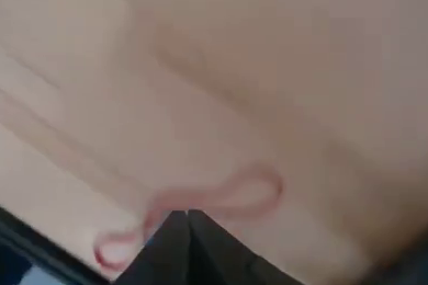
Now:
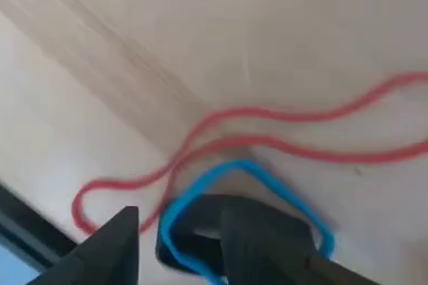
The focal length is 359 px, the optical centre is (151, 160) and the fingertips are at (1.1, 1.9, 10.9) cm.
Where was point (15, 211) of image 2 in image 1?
[59, 254]
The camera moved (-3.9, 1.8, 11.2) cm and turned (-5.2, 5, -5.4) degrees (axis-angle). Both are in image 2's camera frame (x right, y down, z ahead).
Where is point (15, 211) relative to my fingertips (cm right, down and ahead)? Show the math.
Match in image 1: (59, 254)
Lens distortion: small
With the camera's turn undone = (59, 254) rotated by (5.2, -5, 5.4) degrees = (20, 211)
Disparity in x = 20 - 15 = 5 px, too small to triangulate
Depth by eye ≈ 17.2 cm
Right of the camera = (x - centre x) · depth / focal length = (15 - 151) · 17.2 / 359 = -6.5 cm
Down from the camera = (y - centre y) · depth / focal length = (211 - 160) · 17.2 / 359 = 2.4 cm
Offset = (right, down, depth) - fingertips = (-6.5, 2.4, 17.2) - (1.1, 1.9, 10.9) = (-7.6, 0.5, 6.3) cm
Is that point where the fingertips would close? no
